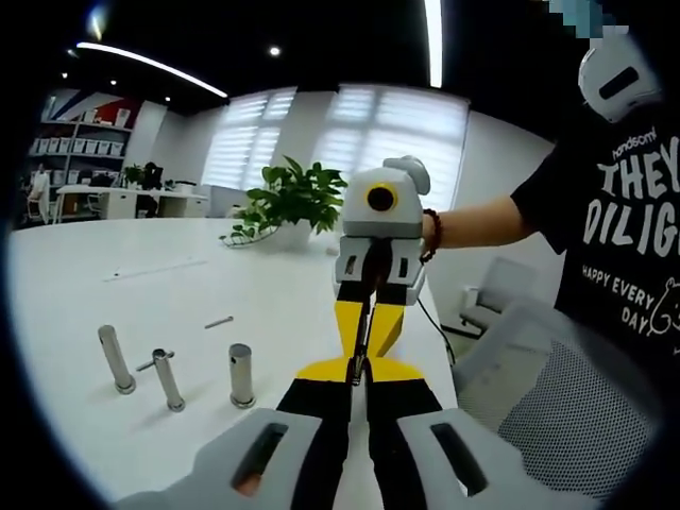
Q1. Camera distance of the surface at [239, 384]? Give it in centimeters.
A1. 15.3 cm

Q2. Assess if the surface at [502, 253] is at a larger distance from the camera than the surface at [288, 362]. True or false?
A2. True

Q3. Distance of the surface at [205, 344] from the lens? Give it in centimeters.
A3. 21.9 cm

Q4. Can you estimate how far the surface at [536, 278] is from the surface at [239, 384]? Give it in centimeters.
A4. 294.4 cm

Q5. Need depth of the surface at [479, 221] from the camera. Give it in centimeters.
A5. 30.8 cm

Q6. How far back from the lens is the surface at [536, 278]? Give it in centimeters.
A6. 202.0 cm

